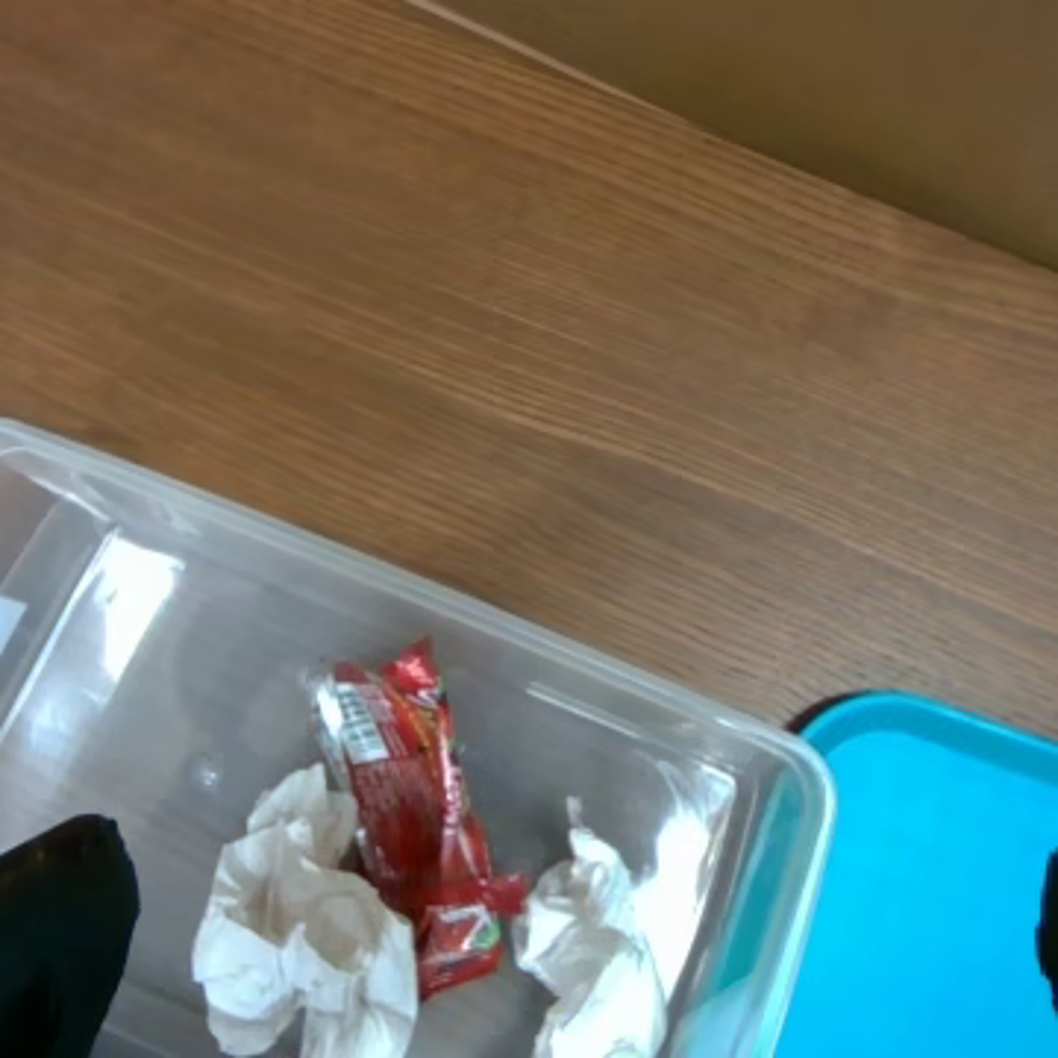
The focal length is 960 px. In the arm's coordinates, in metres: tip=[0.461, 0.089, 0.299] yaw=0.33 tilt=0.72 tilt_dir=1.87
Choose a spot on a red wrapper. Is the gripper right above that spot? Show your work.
Red wrapper: at (389, 736)
Where the gripper would land: (568, 808)
Error right in the image ≈ -0.068 m
Error up in the image ≈ 0.026 m
Image right, in the arm's axes = (cos(yaw), sin(yaw)) = (cos(0.33), sin(0.33)) = (0.946, 0.324)
Image up, in the arm's axes = (-sin(yaw), cos(yaw)) = (-0.324, 0.946)
Move = error right · image right + error up · image up = -0.068 · (0.946, 0.324) + 0.026 · (-0.324, 0.946) = (-0.073, 0.003) m
Target = tip + move = (0.461, 0.089) + (-0.073, 0.003) = (0.388, 0.092) m
Distance to move = √((-0.073)² + 0.003²) = 0.073 m
Lined up (within 0.02 m)? 0.073 ≥ 0.02, so no
